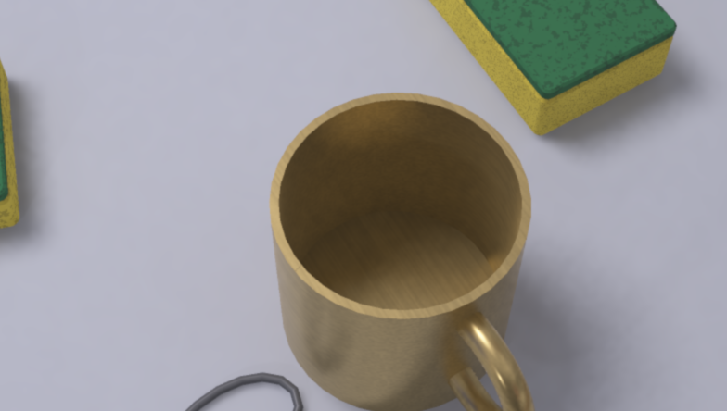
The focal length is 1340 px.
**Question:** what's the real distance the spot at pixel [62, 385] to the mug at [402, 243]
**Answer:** Around 0.14 meters.

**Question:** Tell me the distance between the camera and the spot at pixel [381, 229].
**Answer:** Around 0.51 meters.

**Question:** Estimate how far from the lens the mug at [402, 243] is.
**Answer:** Around 0.51 meters.

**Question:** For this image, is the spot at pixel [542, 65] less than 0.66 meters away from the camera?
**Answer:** Yes.

